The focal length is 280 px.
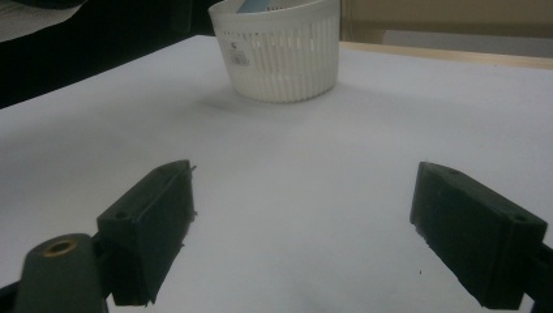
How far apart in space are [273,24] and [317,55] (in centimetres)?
5.9

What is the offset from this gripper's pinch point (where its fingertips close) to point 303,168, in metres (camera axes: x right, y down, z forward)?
(0.014, 0.004, 0.131)

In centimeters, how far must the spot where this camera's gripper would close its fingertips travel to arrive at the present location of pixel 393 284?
9.8

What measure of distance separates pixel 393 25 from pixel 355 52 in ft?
4.49

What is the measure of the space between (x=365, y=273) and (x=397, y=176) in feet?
0.29

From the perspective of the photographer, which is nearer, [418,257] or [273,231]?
[418,257]

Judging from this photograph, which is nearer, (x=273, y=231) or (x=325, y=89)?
(x=273, y=231)

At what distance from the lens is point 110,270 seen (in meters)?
0.06

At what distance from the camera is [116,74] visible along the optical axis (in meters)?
0.50

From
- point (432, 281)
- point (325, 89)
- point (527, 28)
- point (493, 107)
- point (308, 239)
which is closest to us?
point (432, 281)

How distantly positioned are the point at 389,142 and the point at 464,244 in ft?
0.61

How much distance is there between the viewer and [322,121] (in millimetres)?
295

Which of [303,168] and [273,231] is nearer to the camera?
[273,231]

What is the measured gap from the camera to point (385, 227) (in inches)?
7.34

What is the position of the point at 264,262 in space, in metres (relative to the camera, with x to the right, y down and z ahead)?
(-0.007, 0.067, 0.179)

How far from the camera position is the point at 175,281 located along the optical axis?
0.582ft

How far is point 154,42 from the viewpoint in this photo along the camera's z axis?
65.8cm

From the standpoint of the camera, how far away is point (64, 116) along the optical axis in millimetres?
394

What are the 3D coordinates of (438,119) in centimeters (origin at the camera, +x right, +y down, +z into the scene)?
(15.6, -3.5, 27.1)

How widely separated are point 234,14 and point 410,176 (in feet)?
0.74

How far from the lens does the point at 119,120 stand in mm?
362

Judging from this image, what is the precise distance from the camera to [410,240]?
0.18m

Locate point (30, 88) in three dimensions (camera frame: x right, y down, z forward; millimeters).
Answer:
(-461, -128, 529)

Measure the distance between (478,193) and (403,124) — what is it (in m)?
0.21

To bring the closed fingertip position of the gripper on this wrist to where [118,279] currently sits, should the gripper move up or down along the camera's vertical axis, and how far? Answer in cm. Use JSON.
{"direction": "down", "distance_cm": 2.1}

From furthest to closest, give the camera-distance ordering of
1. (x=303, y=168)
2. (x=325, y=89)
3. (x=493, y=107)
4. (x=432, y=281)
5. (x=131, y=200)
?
(x=325, y=89) > (x=493, y=107) > (x=303, y=168) > (x=432, y=281) > (x=131, y=200)

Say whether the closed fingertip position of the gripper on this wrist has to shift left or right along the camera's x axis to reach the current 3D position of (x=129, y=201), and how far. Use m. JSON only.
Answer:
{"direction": "left", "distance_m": 0.043}
